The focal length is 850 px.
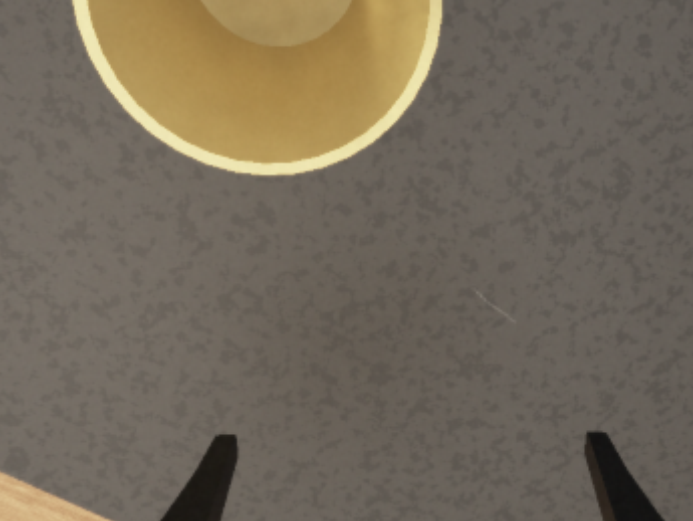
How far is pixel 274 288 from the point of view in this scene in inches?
12.79

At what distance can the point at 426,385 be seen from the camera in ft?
1.139

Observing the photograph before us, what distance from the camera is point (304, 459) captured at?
36.1cm

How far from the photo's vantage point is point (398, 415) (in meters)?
0.353

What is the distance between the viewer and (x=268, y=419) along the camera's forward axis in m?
0.351

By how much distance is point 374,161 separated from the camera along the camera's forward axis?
11.96 inches

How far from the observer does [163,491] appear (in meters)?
0.365

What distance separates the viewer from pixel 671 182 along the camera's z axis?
31.1 centimetres

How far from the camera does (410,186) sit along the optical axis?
1.011 feet
